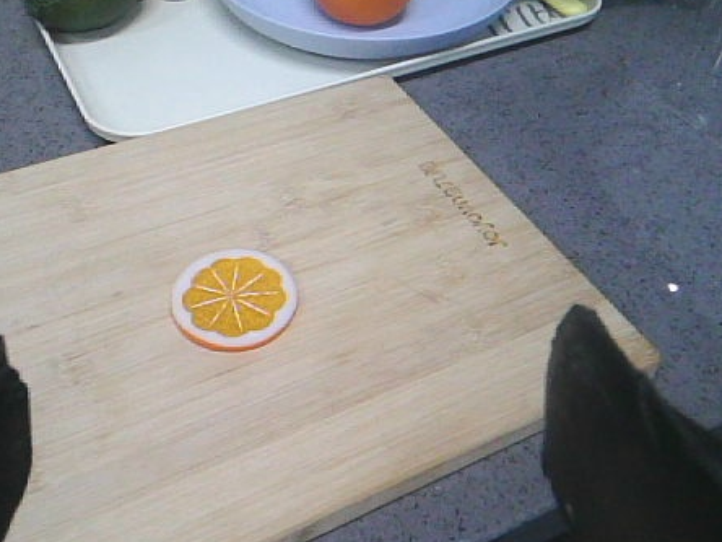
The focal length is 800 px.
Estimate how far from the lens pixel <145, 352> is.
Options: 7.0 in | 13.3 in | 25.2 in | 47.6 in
13.3 in
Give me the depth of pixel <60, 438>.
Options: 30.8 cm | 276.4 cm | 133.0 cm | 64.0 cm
30.8 cm
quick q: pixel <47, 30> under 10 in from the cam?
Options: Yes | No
No
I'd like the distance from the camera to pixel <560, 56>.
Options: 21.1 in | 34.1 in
21.1 in
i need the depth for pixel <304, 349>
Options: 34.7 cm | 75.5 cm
34.7 cm
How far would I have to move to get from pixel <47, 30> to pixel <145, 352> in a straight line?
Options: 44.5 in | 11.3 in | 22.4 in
11.3 in
